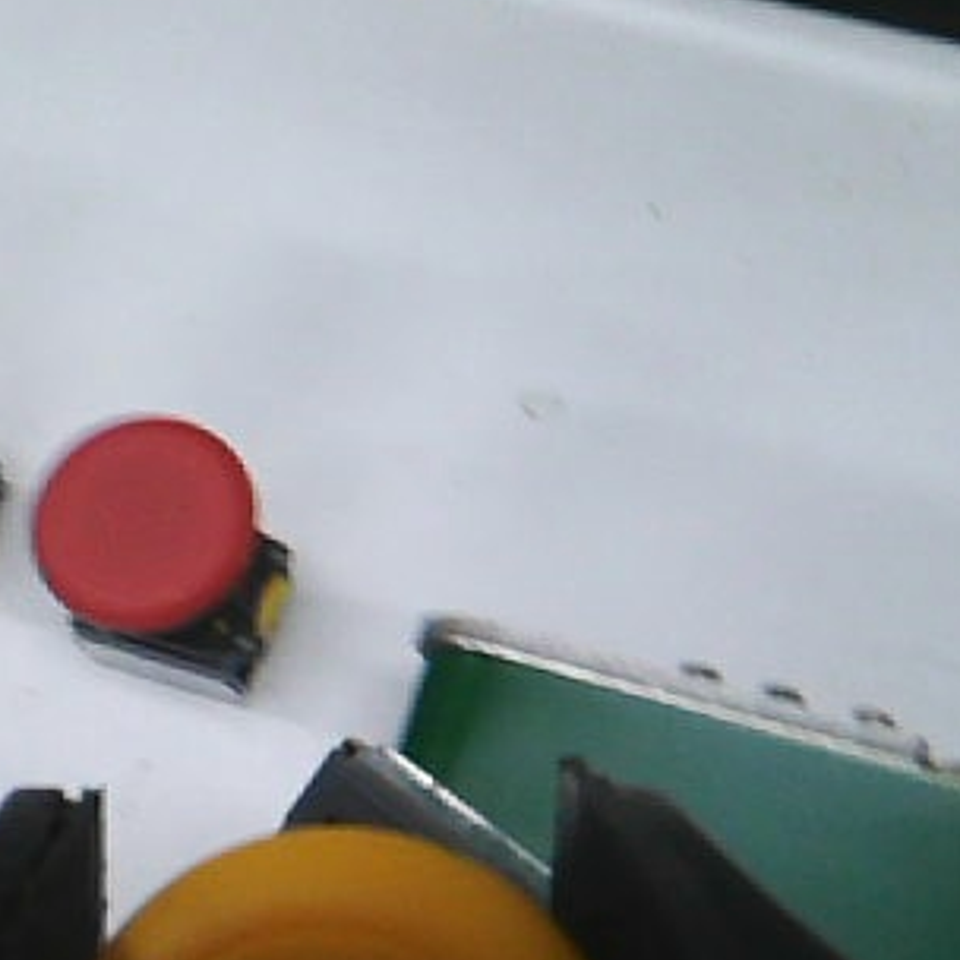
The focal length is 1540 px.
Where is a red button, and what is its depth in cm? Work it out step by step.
Position in the image: (150, 510)
Opposite edges: (36, 525), (254, 525)
Span in pixels = 254 − 36 = 218 px
Real span ≈ 3.6 cm
Depth = focal length × real span / span in pixels = 1540 × 3.6 / 218 = 25.4 cm
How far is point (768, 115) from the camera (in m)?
0.36
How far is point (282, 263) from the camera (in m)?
0.35
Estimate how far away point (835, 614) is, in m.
0.32
